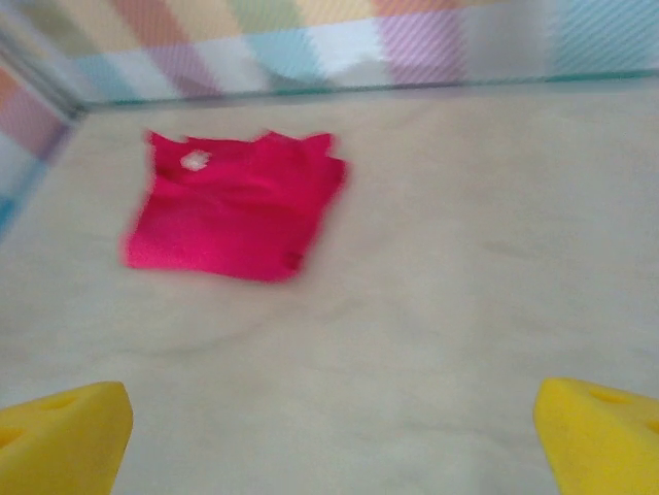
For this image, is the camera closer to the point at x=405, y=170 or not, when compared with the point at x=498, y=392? nope
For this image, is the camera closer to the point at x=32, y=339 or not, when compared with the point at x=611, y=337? nope
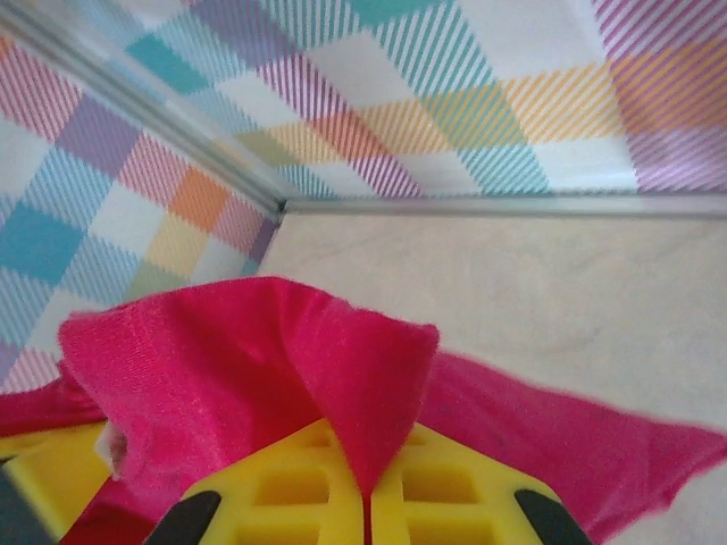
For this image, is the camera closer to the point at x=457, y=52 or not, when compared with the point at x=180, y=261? yep
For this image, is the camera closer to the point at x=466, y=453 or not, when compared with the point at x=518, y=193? yep
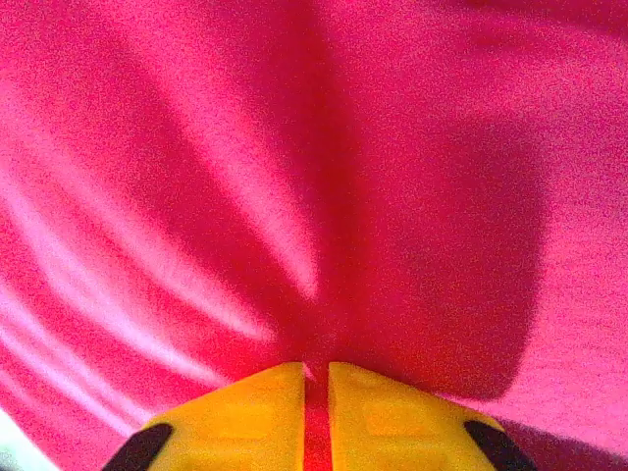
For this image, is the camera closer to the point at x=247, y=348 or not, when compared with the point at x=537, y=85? nope
